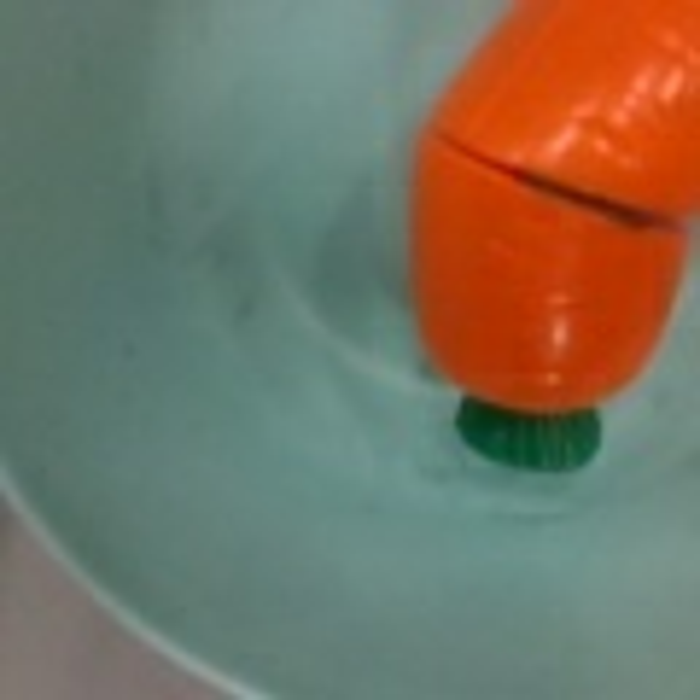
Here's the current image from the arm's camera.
range to the point at (113, 434):
10.7 cm
range to the point at (259, 177):
12.7 cm
range to the point at (393, 352):
13.7 cm
